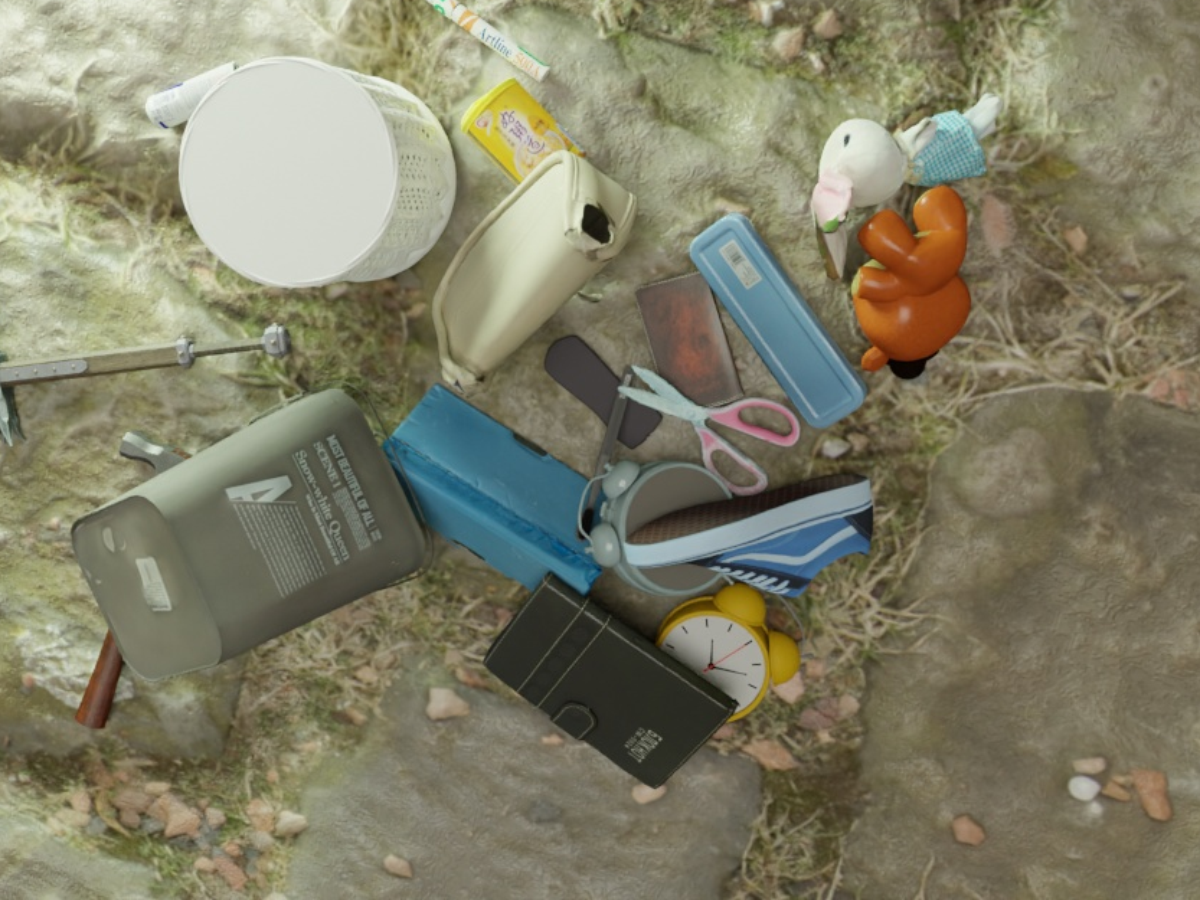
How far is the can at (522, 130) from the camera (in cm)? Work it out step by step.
Opposite edges: (506, 79), (583, 156)
True size parallel to the image plane: about 9.7 cm
Size in pixels = sqrt((583 - 506)^2 + (156 - 79)^2) = 109 px
Focal length: about 1320 px
Depth = focal length * true size / size in pixels = 1320 * 9.7 / 109 = 117.5 cm
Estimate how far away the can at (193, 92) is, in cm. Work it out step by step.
Opposite edges: (144, 107), (236, 67)
True size parallel to the image plane: about 9.3 cm
Size in pixels = sqrt((236 - 144)^2 + (107 - 67)^2) = 100 px
Depth = focal length * true size / size in pixels = 1320 * 9.3 / 100 = 122.8 cm
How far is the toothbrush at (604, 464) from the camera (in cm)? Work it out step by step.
Opposite edges: (633, 375), (582, 538)
True size parallel to the image plane: about 15.6 cm
Size in pixels = sqrt((633 - 582)^2 + (538 - 375)^2) = 171 px
Depth = focal length * true size / size in pixels = 1320 * 15.6 / 171 = 120.4 cm
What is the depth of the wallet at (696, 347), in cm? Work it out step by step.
Opposite edges: (670, 278), (708, 406)
True size parallel to the image plane: about 12.2 cm
Size in pixels = sqrt((708 - 670)^2 + (406 - 278)^2) = 134 px
Depth = focal length * true size / size in pixels = 1320 * 12.2 / 134 = 120.2 cm
